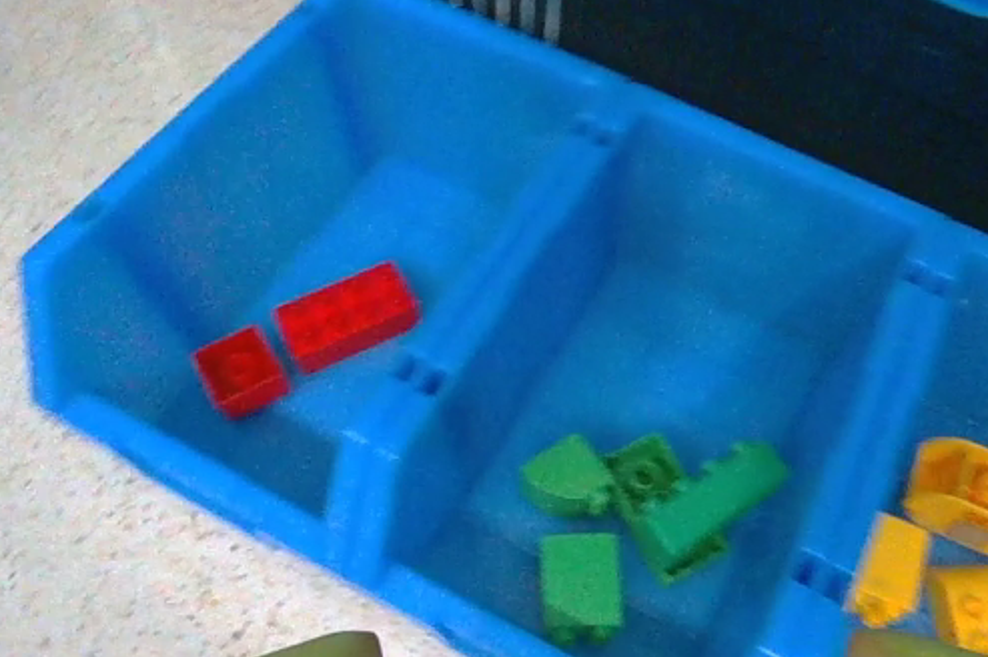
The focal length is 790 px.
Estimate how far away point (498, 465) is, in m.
0.377
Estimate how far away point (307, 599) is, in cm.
34.6
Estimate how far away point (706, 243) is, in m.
0.389
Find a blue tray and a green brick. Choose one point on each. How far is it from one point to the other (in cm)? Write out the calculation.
Blue tray: pixel (628, 267), depth ≈ 42.8 cm
Green brick: pixel (580, 561), depth ≈ 32.9 cm
Difference across the image ≈ 13.9 cm
Depth difference = 42.8 - 32.9 = 9.9 cm
Total distance = √(difference across the image² + depth difference²) = √(13.9² + 9.9²) = 17.1 cm
